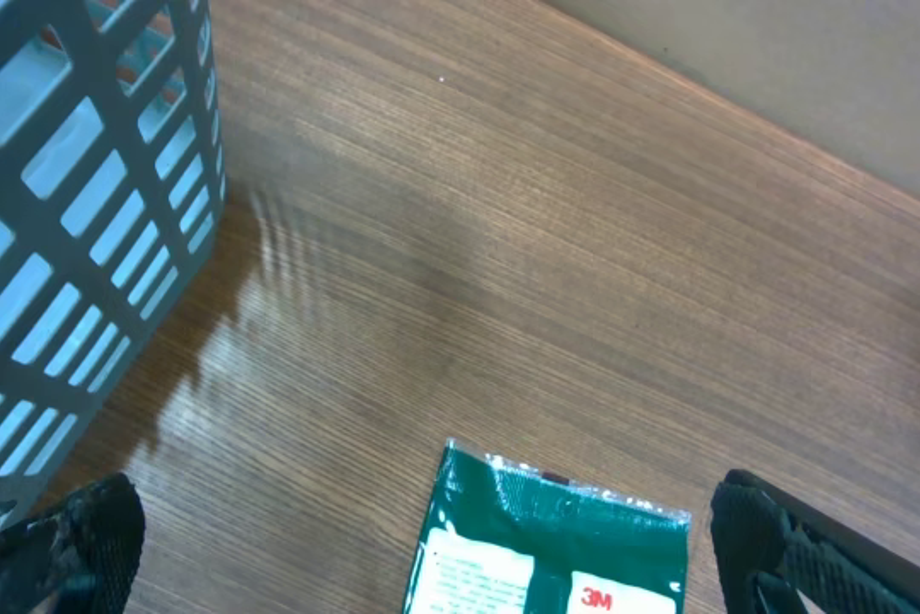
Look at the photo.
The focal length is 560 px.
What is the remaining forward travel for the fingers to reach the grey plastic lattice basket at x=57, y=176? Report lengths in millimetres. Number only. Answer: 73
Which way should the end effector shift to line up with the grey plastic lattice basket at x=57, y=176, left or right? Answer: left
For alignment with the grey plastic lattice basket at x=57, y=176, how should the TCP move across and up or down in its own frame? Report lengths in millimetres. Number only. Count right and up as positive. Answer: [-98, 40]
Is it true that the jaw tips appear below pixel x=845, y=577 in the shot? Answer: no
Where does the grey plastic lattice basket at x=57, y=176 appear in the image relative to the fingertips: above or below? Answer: above
